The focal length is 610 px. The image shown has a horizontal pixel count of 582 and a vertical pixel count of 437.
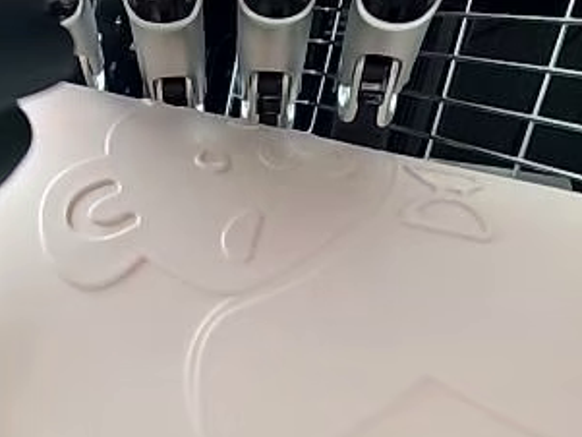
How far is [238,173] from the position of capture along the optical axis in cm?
10.7

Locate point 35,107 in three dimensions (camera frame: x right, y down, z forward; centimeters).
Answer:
(-4.8, -2.1, 10.9)

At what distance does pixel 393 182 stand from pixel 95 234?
53mm

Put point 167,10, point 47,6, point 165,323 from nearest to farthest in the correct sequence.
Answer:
point 47,6 → point 165,323 → point 167,10

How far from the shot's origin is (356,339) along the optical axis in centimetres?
9.5

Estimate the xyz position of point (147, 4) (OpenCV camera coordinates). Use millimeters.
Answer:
(-28, -42, 116)

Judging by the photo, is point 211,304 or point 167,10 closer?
point 211,304

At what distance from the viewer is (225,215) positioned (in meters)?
0.102

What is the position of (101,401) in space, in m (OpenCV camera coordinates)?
(-0.028, 0.028, 0.089)

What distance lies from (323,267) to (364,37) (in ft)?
0.190

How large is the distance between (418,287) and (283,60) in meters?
0.074

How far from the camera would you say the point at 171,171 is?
105mm

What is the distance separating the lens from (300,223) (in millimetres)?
103

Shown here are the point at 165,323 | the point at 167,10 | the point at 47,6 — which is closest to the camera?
the point at 47,6

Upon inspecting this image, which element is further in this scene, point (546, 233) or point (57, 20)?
point (546, 233)

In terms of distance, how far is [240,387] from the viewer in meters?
0.090

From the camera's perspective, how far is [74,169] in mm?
103

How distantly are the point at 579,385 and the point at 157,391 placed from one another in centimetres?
6.3

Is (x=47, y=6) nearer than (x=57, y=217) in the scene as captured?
Yes

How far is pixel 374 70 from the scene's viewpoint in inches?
5.68

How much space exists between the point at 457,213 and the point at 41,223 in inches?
2.79

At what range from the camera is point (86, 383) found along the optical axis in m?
0.089
